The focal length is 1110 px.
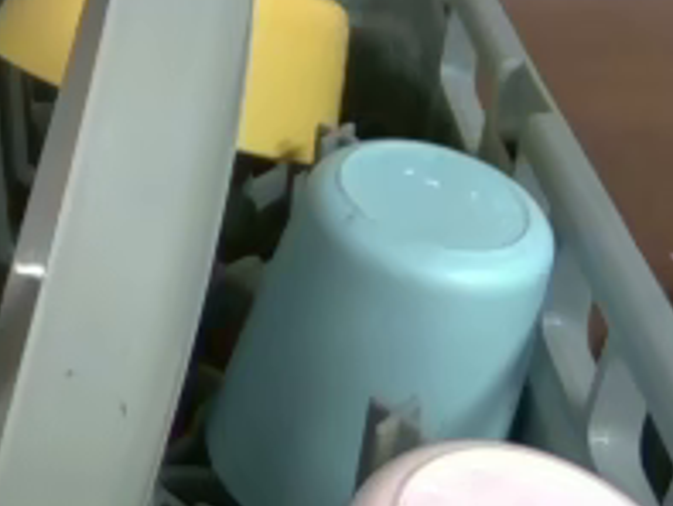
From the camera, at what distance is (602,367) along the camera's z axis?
26.1 cm

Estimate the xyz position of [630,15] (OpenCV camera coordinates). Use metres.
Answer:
(0.151, -0.126, 0.619)

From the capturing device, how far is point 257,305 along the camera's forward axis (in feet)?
0.928

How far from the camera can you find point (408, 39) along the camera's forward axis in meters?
0.444

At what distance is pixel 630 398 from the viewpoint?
0.833 feet

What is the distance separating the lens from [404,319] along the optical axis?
9.67 inches

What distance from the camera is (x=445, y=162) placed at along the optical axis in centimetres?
27.4

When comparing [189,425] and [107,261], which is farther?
[189,425]

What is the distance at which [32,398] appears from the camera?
5.03 inches

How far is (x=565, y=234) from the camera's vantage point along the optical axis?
283 mm

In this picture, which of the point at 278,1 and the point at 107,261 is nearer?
the point at 107,261

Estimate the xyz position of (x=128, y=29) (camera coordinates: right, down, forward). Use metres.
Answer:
(-0.027, -0.029, 0.141)

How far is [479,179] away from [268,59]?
0.251ft

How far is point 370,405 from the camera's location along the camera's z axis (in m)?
0.252

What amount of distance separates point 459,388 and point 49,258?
0.140 metres

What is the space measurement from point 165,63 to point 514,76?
0.205 m

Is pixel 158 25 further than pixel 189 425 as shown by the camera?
No

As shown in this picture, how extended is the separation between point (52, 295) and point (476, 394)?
14.5cm

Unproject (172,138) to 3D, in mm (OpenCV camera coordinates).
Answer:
(-21, -15, 140)

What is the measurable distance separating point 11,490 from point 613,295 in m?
0.161

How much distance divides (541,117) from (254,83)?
0.253ft
